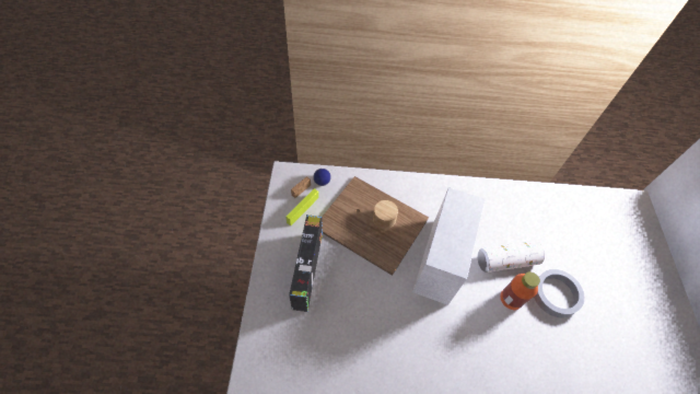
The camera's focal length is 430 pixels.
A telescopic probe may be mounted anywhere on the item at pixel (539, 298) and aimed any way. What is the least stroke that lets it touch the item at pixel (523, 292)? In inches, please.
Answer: Around 1 inch.
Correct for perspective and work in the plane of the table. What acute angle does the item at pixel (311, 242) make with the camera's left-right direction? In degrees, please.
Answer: Around 82°.
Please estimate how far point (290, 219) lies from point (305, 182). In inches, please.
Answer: Around 4 inches.
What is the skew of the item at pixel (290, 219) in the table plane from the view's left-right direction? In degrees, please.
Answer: Around 53°.
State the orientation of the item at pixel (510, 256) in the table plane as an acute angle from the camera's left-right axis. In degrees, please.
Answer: Around 10°.
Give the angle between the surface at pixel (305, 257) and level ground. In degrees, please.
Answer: Around 0°.
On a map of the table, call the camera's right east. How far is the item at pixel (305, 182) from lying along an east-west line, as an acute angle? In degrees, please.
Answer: Around 48°.
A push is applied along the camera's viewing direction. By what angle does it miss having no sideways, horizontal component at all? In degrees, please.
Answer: Around 33°.
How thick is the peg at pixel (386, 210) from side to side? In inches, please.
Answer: Around 2 inches.
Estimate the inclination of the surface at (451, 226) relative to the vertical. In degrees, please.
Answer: Around 90°.
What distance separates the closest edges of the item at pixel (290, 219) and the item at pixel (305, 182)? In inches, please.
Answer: Around 1 inch.
